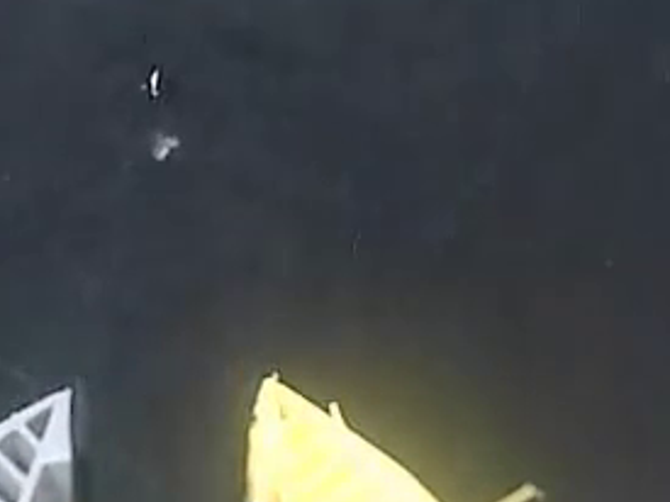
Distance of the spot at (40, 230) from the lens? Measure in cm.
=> 25.2 cm
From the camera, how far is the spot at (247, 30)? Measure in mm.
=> 289 mm
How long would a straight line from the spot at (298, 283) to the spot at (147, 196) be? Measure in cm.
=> 4.2 cm
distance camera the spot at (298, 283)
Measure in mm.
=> 267 mm
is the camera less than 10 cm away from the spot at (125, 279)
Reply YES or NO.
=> NO
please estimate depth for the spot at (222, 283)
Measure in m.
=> 0.261 m
